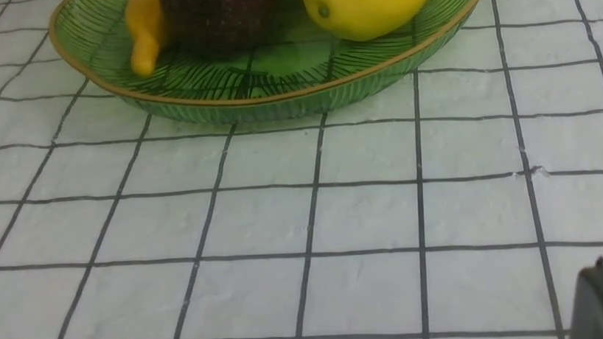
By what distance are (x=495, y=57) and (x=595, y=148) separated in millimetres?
84

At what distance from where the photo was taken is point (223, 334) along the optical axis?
25.9cm

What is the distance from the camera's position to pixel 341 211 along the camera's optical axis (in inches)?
11.44

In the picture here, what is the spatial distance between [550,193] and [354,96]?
10.1 cm

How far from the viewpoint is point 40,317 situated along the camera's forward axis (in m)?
0.284

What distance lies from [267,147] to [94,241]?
3.51 inches

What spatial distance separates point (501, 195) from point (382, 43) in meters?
0.131

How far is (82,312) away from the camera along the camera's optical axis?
28.1cm

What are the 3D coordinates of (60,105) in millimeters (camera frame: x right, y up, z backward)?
(-134, 36, -387)

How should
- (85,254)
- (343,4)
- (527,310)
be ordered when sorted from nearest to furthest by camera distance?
(527,310)
(85,254)
(343,4)

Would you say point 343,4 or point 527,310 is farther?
point 343,4

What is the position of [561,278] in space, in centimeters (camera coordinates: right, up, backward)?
(9.7, -4.1, -24.4)

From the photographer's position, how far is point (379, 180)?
29.8 centimetres

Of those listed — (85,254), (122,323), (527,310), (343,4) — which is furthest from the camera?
(343,4)

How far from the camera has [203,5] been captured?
357 millimetres

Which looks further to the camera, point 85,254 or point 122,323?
point 85,254

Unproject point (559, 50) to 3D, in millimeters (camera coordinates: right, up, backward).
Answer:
(137, 63, -345)

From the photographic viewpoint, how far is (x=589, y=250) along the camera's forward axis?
25.1 cm

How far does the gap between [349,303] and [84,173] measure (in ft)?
0.527

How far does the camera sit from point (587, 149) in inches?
11.38

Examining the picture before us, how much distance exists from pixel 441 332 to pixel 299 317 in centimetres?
5.4

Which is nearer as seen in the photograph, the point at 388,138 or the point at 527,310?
the point at 527,310

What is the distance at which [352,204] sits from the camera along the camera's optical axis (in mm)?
292
